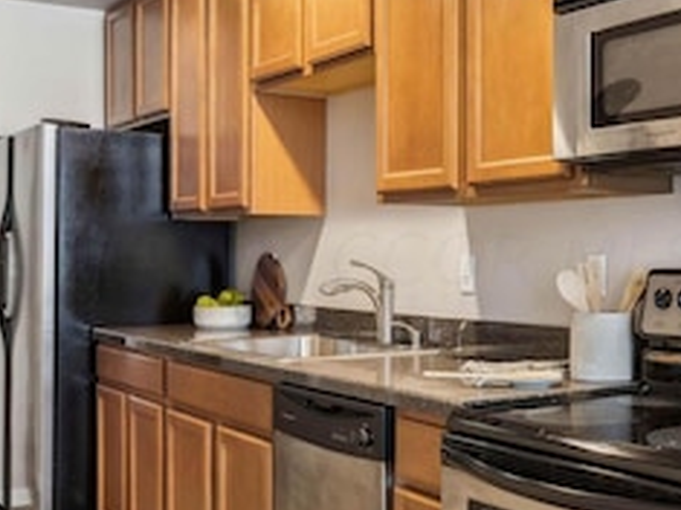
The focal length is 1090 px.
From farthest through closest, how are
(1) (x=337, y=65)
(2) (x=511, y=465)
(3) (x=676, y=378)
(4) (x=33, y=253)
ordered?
(4) (x=33, y=253) > (1) (x=337, y=65) > (3) (x=676, y=378) > (2) (x=511, y=465)

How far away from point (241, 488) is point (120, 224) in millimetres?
1669

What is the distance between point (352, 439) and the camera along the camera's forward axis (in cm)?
254

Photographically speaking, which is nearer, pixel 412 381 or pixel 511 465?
pixel 511 465

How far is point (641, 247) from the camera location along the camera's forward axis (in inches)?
102

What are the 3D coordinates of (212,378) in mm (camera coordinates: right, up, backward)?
(-371, -372, -3384)

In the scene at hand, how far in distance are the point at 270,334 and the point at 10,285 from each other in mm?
1222

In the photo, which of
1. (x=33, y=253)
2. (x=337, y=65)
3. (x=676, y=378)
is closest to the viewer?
(x=676, y=378)

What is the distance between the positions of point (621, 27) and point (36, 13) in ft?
12.1

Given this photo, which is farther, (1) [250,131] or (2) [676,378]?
(1) [250,131]

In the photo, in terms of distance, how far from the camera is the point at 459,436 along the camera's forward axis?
209 cm

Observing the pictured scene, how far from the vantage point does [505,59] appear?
2547 millimetres

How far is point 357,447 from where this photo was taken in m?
2.52

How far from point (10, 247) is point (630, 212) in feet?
9.54

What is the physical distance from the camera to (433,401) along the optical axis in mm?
2222

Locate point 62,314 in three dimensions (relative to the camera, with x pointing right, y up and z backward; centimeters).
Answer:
(-106, -23, -445)

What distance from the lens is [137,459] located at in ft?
13.2

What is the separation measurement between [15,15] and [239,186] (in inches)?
70.3

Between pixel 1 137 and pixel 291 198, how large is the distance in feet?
5.35

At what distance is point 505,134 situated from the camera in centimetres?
255

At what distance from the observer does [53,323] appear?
445 centimetres

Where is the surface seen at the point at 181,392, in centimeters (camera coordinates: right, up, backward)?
(-50, -45, -365)

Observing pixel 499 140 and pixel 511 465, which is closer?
pixel 511 465
